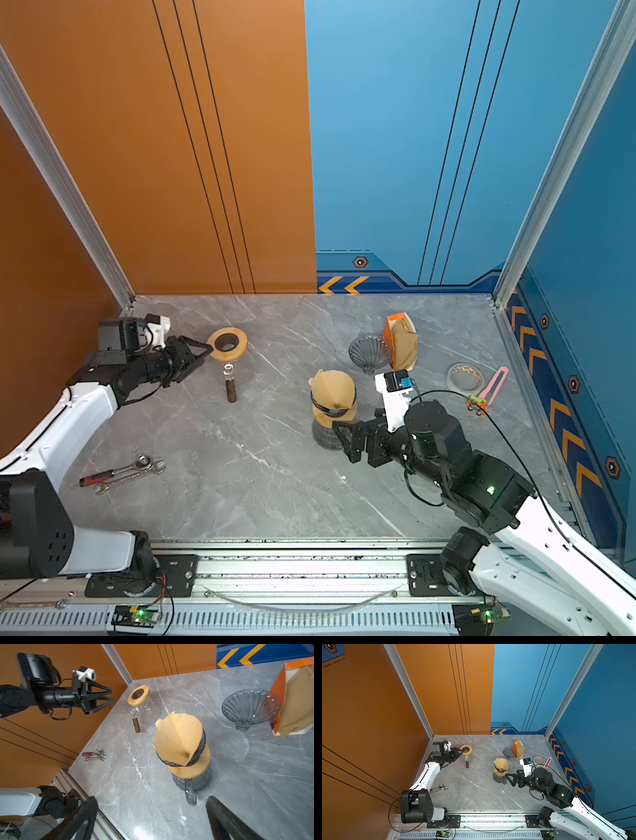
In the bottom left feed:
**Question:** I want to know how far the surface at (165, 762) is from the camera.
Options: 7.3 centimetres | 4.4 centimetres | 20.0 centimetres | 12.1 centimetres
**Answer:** 20.0 centimetres

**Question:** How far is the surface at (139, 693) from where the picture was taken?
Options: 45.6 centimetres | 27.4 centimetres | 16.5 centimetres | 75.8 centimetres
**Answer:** 45.6 centimetres

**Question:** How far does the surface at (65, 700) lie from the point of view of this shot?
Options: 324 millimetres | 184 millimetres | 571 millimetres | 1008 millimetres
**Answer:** 324 millimetres

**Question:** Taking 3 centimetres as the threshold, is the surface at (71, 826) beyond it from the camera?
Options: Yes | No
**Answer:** Yes

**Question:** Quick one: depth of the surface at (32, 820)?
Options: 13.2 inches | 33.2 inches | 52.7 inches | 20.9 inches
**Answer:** 20.9 inches

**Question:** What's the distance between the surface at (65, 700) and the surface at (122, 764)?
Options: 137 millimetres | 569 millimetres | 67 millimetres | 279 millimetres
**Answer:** 279 millimetres

